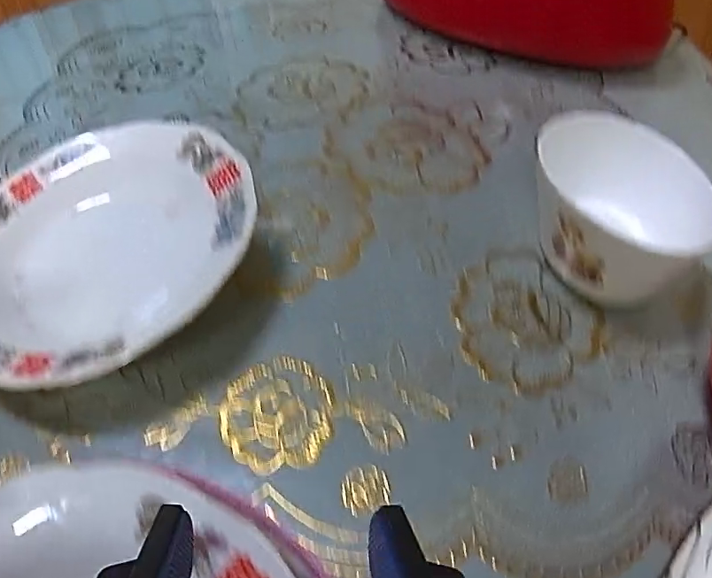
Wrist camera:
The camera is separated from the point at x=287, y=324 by 0.279 metres.
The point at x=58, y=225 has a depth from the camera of 0.316 metres.
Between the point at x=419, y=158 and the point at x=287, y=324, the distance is 0.158 metres.
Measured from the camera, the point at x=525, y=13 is 0.413 metres away.
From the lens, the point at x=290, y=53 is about 0.468 metres away.
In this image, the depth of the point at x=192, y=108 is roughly 0.415 metres.
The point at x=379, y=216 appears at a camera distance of 0.328 metres.
